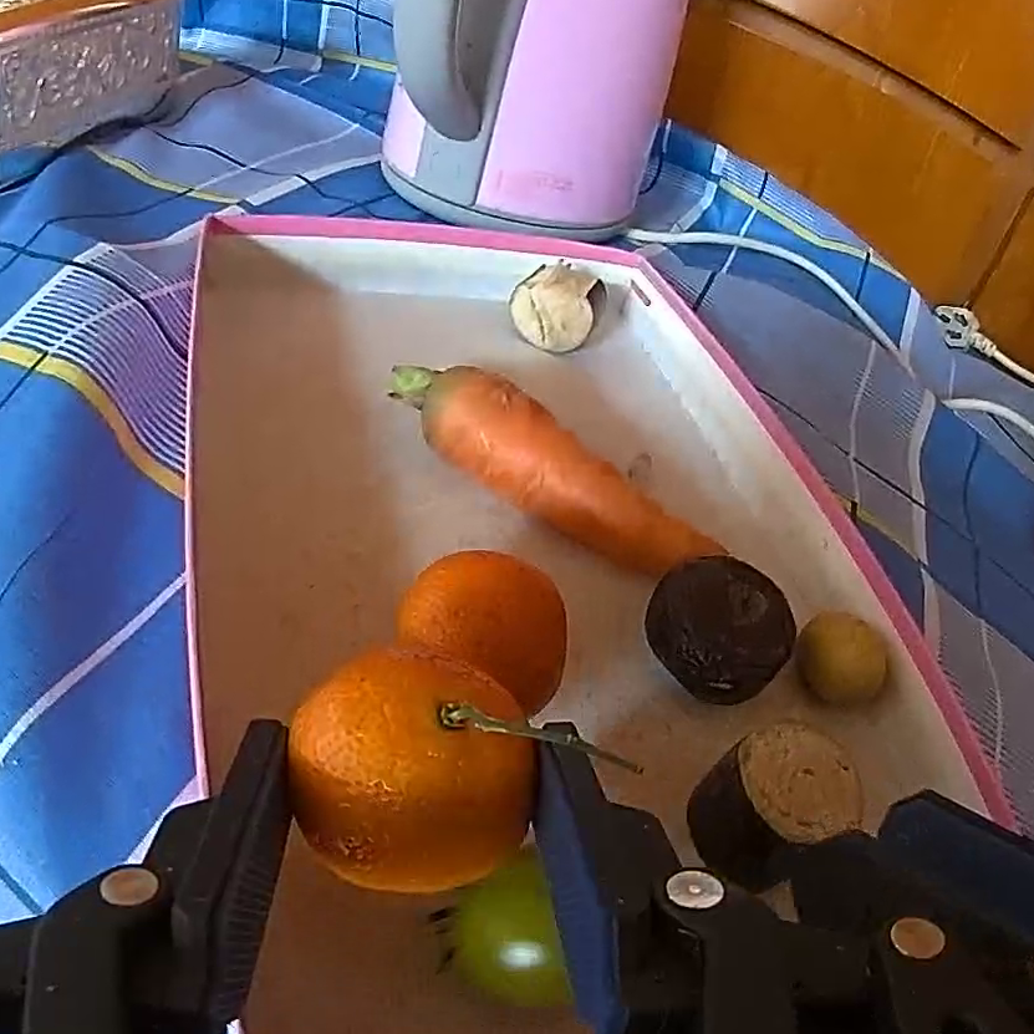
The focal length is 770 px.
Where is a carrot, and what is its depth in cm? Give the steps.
Location: (480, 422)
Endpoints: (521, 509), (577, 438)
Apparent size = √((577 − 521)² + (509 − 438)²) = 90 px
True size ≈ 2.5 cm
Depth = focal length × true size / apparent size = 770 × 2.5 / 90 = 21.4 cm
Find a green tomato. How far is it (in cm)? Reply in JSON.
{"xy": [502, 927], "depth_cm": 11.8}
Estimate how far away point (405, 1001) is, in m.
0.126
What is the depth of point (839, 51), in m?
0.380
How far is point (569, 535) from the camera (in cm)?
21.4
